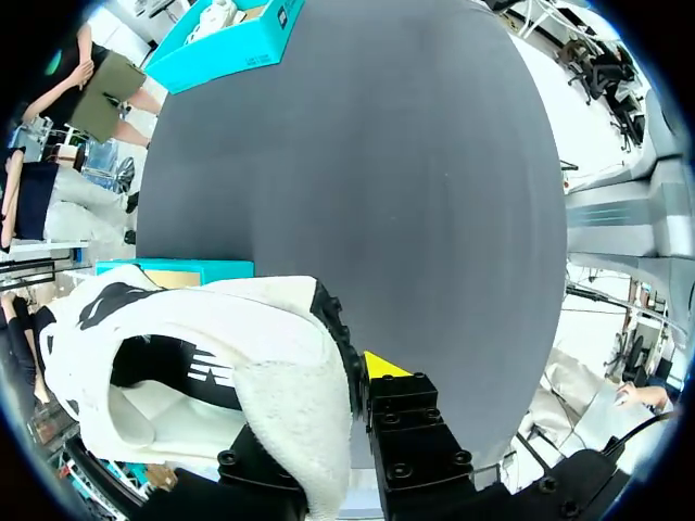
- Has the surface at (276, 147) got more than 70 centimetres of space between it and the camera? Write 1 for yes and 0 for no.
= 0
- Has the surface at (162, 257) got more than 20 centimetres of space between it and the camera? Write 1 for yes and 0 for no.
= 1
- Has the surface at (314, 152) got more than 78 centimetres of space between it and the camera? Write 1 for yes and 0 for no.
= 0
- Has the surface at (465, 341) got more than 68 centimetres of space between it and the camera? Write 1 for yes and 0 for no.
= 0
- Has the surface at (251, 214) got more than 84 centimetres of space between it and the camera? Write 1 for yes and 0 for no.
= 0
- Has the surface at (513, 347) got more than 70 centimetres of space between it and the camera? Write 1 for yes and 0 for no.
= 0
